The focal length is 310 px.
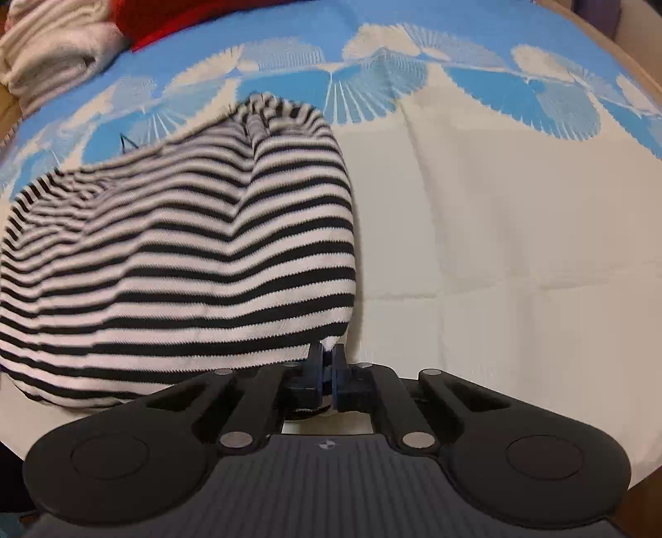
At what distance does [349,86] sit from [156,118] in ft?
0.947

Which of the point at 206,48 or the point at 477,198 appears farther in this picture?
the point at 206,48

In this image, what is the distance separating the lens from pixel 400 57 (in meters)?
0.360

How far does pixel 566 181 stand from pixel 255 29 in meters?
0.629

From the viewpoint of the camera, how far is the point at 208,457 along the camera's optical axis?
0.050 m

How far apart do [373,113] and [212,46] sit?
0.445 m

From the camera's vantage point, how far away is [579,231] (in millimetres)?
218

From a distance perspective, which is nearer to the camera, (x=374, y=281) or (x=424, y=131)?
(x=374, y=281)

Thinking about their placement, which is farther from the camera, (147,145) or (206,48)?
(206,48)

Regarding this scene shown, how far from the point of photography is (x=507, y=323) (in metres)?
0.193

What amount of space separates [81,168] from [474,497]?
17.95 inches

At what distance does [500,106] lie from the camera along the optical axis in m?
0.298

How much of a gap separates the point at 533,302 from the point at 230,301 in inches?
8.47

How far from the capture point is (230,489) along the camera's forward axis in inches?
1.65

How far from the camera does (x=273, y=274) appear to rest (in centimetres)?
19.0

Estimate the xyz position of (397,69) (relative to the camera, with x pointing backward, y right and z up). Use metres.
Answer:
(-0.345, 0.094, 0.283)

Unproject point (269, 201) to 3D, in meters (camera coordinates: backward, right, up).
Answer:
(-0.210, -0.042, 0.054)

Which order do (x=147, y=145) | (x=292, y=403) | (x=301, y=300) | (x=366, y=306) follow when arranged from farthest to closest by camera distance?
(x=147, y=145)
(x=366, y=306)
(x=301, y=300)
(x=292, y=403)

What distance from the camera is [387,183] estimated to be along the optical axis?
258 millimetres

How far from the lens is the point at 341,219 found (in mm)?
198

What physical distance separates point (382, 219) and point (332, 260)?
0.075 m

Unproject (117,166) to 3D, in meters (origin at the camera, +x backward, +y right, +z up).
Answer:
(-0.271, -0.236, 0.125)

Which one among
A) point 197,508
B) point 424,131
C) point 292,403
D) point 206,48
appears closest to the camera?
point 197,508
